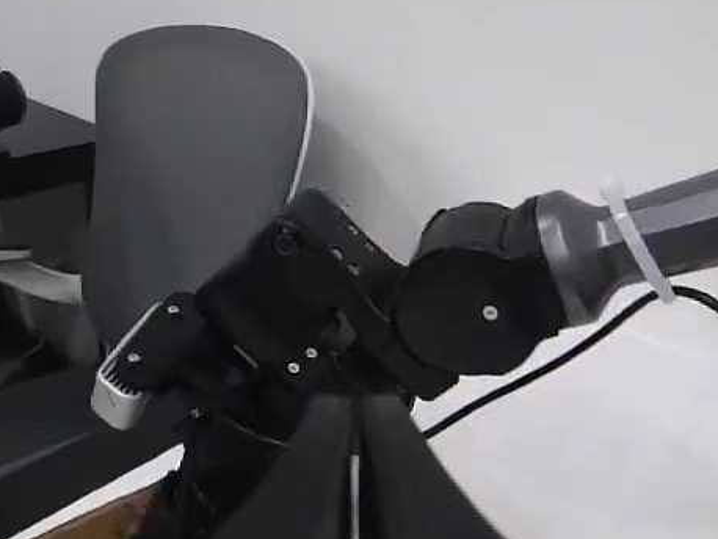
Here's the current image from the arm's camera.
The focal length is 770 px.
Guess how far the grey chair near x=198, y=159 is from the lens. 97.2 cm.
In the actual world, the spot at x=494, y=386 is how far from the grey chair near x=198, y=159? 48.1 cm.
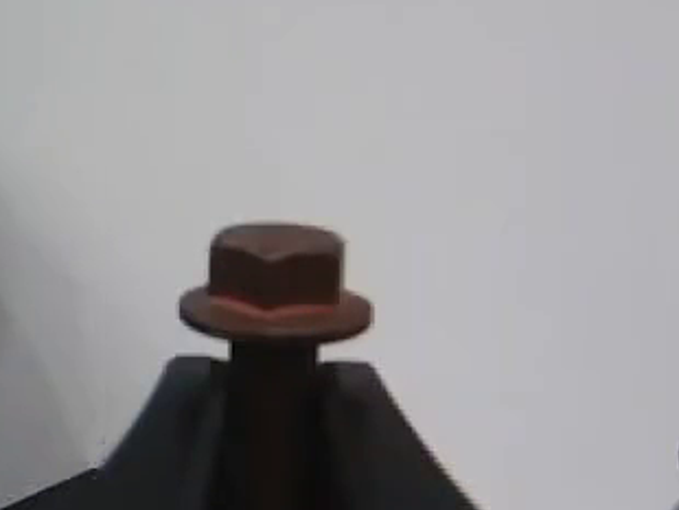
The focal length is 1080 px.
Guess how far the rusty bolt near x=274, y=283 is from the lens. 10.1 cm.
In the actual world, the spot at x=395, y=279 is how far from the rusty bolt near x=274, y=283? 67.5 cm.
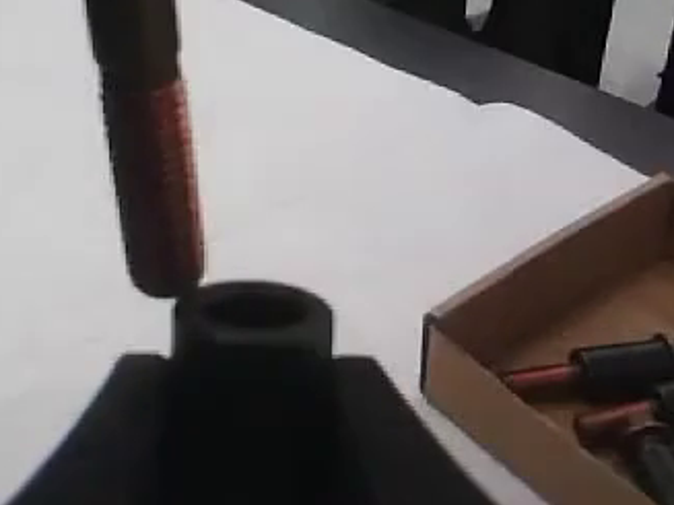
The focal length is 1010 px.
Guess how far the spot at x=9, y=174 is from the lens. 50.8 cm.
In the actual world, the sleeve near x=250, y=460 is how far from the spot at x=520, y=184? 42.5 cm.
